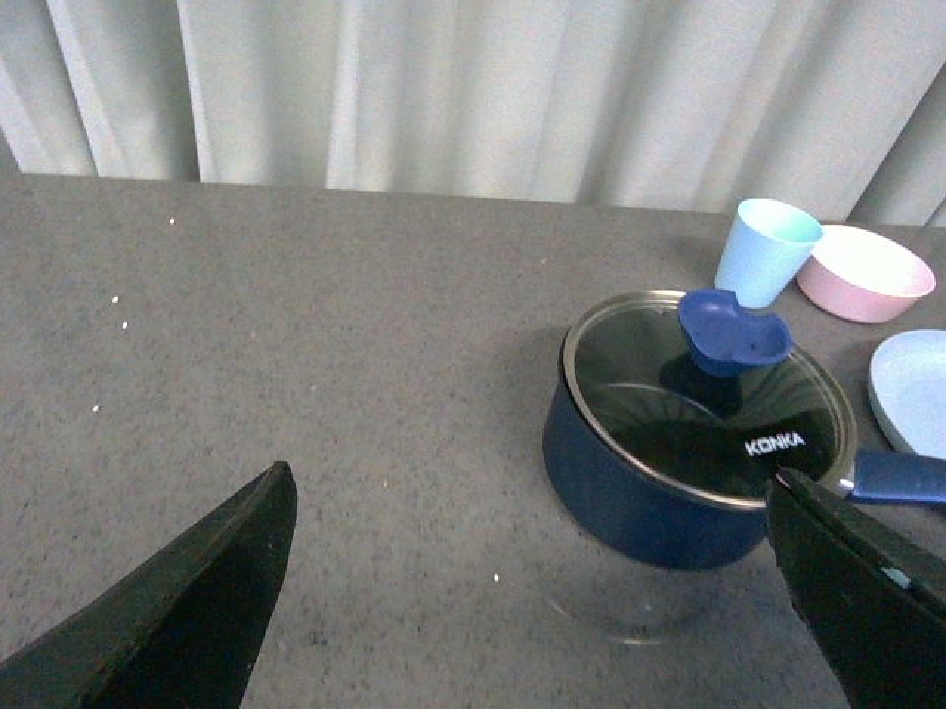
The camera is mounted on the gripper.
> Along the direction of approach, how far does the pot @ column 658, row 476 lie ahead of the tips, in cm?
14.9 cm
> Is the pot leftward or rightward of the gripper?
right
